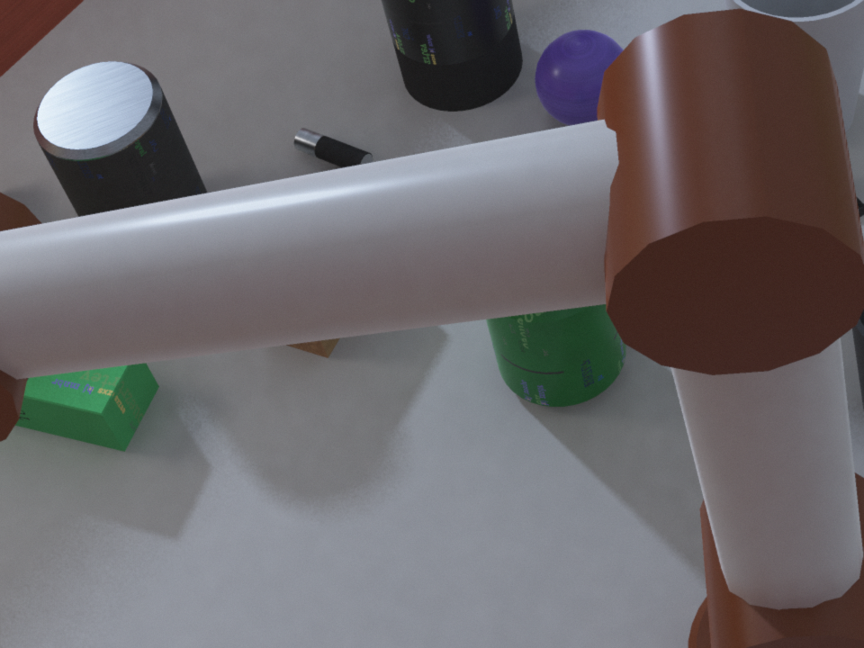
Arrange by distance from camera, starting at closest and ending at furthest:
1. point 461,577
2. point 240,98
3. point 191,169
point 461,577 < point 191,169 < point 240,98

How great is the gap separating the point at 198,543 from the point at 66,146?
0.742 feet

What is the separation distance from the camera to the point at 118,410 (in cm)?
87.8

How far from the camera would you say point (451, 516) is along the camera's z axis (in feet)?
2.730

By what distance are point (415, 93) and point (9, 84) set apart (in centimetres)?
28.5

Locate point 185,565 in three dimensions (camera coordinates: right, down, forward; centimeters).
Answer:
(-12.7, 12.5, 84.3)

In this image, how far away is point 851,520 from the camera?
604 millimetres

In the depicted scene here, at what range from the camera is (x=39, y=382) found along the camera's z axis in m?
0.884

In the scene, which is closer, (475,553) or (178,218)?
(178,218)

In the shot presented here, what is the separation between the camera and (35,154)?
1.046 metres

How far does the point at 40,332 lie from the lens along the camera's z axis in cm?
57.1

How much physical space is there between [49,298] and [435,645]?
1.016 feet

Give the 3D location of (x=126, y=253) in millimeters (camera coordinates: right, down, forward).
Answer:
(-103, -24, 551)

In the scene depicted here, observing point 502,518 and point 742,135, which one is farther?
point 502,518

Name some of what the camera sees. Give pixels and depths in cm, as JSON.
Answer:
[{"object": "ball", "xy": [574, 75], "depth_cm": 93.1}, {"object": "can", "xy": [114, 139], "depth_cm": 88.1}]

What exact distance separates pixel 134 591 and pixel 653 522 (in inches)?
10.52

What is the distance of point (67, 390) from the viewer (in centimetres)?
87.7

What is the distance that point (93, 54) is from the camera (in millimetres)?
1094
